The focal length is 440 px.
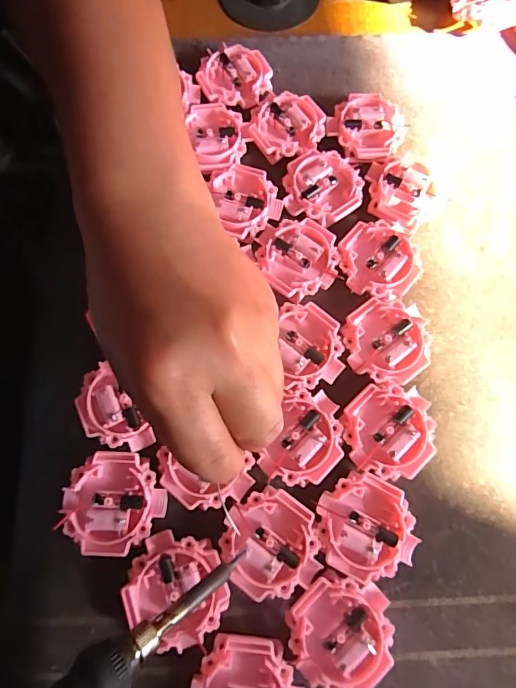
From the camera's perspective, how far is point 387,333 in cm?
26.8

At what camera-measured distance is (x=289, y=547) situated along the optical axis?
0.793ft

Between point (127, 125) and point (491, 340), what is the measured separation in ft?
0.815

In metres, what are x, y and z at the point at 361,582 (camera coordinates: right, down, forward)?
(0.055, 0.126, 0.239)

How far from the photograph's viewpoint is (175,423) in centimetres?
15.7

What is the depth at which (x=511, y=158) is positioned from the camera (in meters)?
0.318

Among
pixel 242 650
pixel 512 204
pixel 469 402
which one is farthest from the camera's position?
pixel 512 204

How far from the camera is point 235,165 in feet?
0.966

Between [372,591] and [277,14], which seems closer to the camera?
[372,591]

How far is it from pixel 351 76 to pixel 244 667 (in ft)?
1.292

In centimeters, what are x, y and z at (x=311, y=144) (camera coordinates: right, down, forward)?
(3.8, -14.0, 29.9)

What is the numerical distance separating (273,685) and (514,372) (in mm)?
223

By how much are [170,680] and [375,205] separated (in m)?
0.304

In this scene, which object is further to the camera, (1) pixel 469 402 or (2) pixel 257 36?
(2) pixel 257 36

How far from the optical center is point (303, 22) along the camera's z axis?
346 mm

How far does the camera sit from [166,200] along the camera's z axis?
18.5 centimetres

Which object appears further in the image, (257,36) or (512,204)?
(257,36)

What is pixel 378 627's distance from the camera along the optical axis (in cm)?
23.4

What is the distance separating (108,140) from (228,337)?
10.5 centimetres

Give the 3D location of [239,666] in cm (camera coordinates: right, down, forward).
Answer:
(-1.0, 16.4, 23.2)

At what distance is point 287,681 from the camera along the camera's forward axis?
0.229 metres

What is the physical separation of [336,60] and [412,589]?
14.46 inches

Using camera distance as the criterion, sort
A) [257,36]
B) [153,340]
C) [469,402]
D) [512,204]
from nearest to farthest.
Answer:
[153,340] → [469,402] → [512,204] → [257,36]
